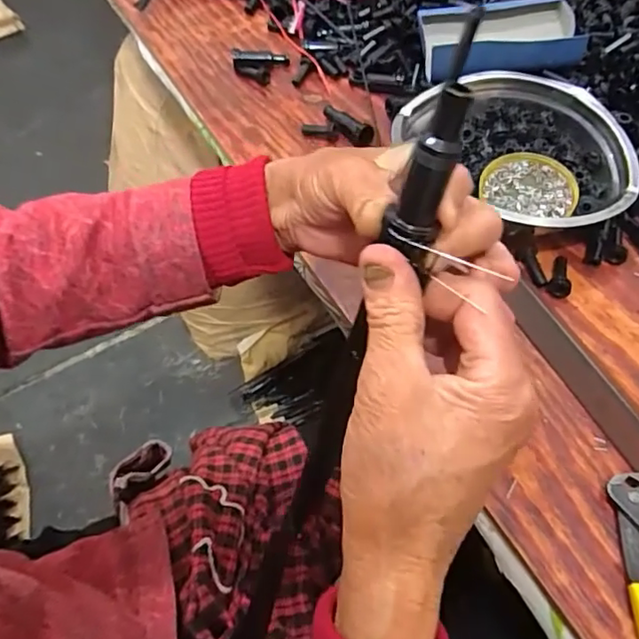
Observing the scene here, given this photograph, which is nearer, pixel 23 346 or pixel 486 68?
pixel 23 346

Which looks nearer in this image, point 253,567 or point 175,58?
point 253,567

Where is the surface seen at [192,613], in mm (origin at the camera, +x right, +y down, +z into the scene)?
(-91, 214, 471)

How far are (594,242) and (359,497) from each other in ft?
1.220

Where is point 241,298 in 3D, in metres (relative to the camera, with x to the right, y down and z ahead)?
(-0.160, -0.051, 1.231)

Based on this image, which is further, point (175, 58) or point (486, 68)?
point (175, 58)

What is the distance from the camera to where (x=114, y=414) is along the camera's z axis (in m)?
1.329

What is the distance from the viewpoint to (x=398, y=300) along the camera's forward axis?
0.227 metres

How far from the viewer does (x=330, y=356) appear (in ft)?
4.153

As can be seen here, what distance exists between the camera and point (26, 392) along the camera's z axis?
1.407 metres

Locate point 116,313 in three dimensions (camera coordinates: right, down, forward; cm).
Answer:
(-12.1, -0.6, 36.2)

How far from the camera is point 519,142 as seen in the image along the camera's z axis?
1.689 feet

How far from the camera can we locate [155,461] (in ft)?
2.122

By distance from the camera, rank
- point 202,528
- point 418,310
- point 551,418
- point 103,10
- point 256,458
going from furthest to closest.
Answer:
point 103,10, point 256,458, point 202,528, point 551,418, point 418,310

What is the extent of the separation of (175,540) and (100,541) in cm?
6.1

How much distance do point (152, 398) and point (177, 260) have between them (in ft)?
3.447

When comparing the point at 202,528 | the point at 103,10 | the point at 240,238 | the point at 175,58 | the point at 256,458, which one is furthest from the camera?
the point at 103,10

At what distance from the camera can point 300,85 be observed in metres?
0.643

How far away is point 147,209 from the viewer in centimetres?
33.5

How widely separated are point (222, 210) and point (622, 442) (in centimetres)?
31.2

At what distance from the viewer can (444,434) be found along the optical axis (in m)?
0.209

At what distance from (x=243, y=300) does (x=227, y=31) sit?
2.018 feet

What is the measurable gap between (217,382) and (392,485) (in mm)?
1151
